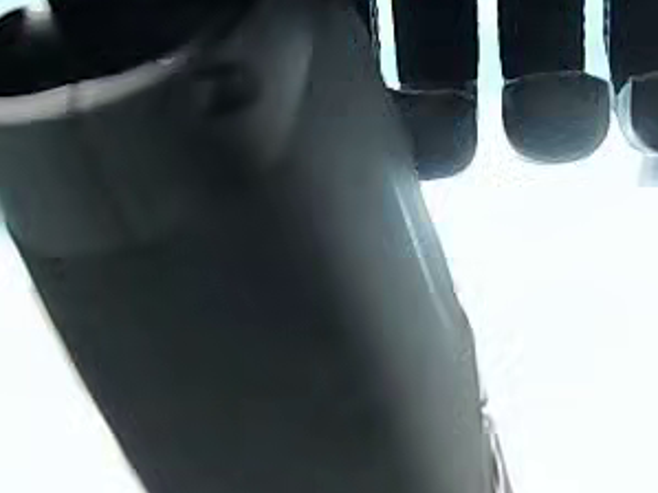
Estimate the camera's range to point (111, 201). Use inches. 2.2 inches.
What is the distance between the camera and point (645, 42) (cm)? 12.0 centimetres.
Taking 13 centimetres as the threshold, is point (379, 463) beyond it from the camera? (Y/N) N.
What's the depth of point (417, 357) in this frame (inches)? 2.8 inches.
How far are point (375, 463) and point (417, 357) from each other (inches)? 0.4 inches.
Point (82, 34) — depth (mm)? 58 millimetres.
